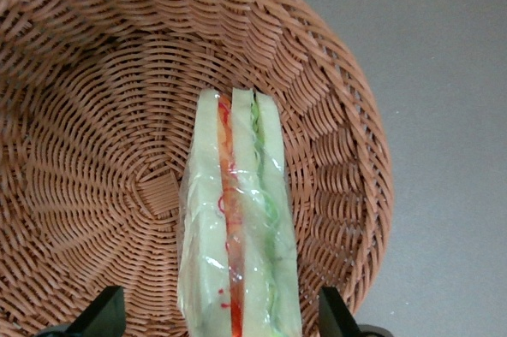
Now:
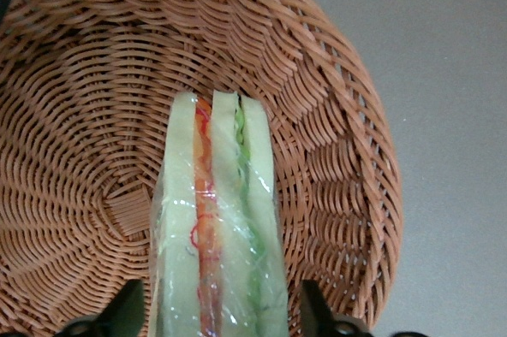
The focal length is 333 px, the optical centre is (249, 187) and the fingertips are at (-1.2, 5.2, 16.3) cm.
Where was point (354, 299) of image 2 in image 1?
[353, 265]
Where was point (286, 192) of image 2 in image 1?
[294, 175]
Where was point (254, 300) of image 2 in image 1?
[270, 253]
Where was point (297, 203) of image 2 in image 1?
[304, 185]
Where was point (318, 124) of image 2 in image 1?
[321, 115]
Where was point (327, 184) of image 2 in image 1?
[329, 167]
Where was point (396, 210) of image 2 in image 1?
[387, 187]
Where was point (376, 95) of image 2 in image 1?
[369, 90]
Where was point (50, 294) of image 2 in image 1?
[87, 267]
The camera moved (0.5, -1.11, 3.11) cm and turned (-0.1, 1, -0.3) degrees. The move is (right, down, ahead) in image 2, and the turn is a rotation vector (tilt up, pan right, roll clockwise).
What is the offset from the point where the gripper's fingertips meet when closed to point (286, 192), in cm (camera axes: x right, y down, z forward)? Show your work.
Match in image 1: (294, 175)
Lens distortion: small
With the camera's turn undone = (294, 175) rotated by (0.1, -1, 0.3) degrees = (288, 175)
Disparity in y = 175 − 192 = -17 px
Pixels from centre = 175 − 187 = -12 px
Depth = (focal length × move down − pixels from centre × move ahead) ÷ disparity = (333 × (-1.11) − (-12) × 3.11) ÷ (-17) = (-369.63 − (-37.32)) ÷ (-17) = -332.31 ÷ (-17) = 19.5 cm
Right of the camera = (x − centre x) × depth ÷ focal length = (286 − 249) × 19.5 ÷ 333 = 2.2 cm
Down from the camera = (y − centre y) × depth ÷ focal length = (192 − 187) × 19.5 ÷ 333 = 0.3 cm
From the fingertips = (right, down, depth) − fingertips = (2.2, 0.3, 19.5) − (-1.2, 5.2, 16.3) = (3.4, -4.9, 3.2) cm
Between the fingers? no
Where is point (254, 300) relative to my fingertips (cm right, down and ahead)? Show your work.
Match in image 1: (270, 253)
Lens distortion: small
With the camera's turn undone = (270, 253) rotated by (0.1, -1, 0.3) degrees = (264, 252)
Disparity in y = 252 − 300 = -48 px
Pixels from centre = 252 − 187 = 65 px
Depth = (focal length × move down − pixels from centre × move ahead) ÷ disparity = (333 × (-1.11) − 65 × 3.11) ÷ (-48) = (-369.63 − 202.15) ÷ (-48) = -571.78 ÷ (-48) = 11.9 cm
Right of the camera = (x − centre x) × depth ÷ focal length = (254 − 249) × 11.9 ÷ 333 = 0.2 cm
Down from the camera = (y − centre y) × depth ÷ focal length = (300 − 187) × 11.9 ÷ 333 = 4.0 cm
From the fingertips = (right, down, depth) − fingertips = (0.2, 4.0, 11.9) − (-1.2, 5.2, 16.3) = (1.4, -1.2, -4.4) cm
Between the fingers? no
